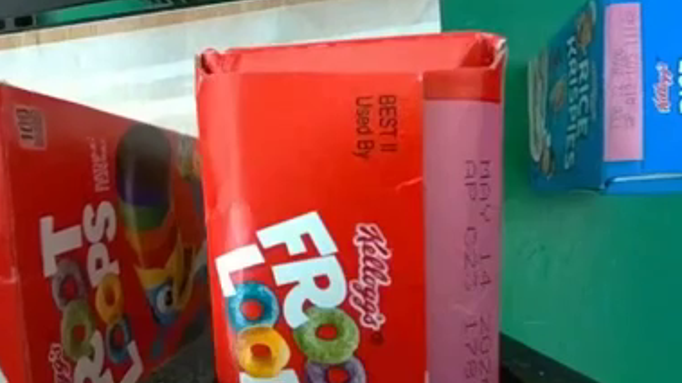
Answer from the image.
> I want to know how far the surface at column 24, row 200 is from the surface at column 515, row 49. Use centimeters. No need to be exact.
30
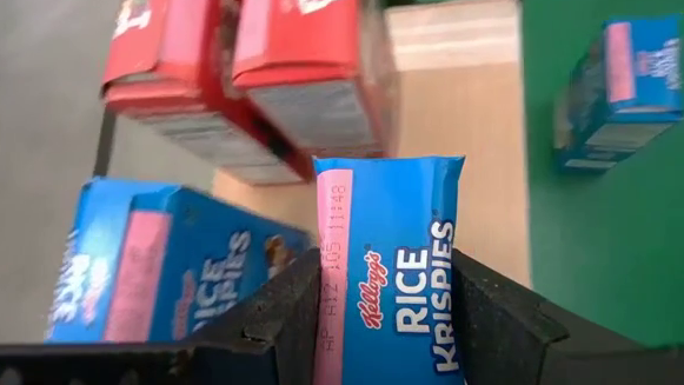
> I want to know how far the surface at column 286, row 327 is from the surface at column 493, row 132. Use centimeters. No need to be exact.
19
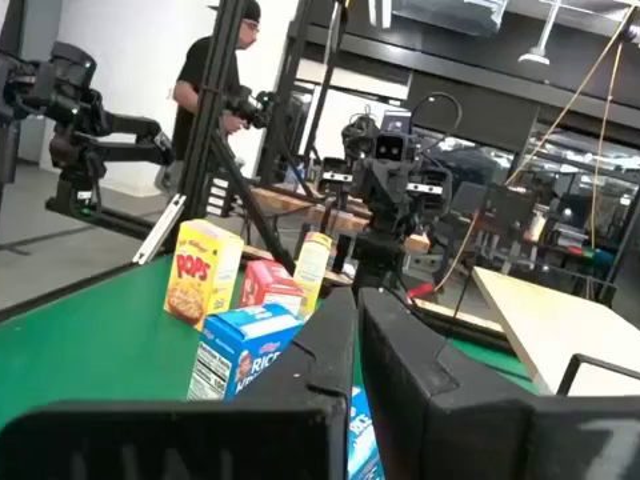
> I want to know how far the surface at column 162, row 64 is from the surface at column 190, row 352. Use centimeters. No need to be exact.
327
